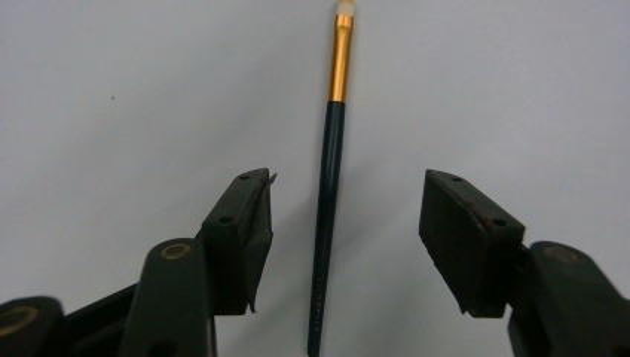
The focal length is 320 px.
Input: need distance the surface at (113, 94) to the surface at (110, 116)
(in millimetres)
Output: 10 mm.
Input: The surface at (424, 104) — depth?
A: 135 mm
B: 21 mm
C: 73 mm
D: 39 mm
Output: A: 135 mm
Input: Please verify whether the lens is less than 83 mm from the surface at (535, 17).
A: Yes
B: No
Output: B: No
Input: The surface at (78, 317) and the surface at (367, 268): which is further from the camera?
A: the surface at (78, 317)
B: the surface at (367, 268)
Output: B: the surface at (367, 268)
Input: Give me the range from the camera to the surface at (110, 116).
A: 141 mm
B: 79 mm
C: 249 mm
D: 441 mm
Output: A: 141 mm
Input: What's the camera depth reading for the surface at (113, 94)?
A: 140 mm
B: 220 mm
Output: A: 140 mm
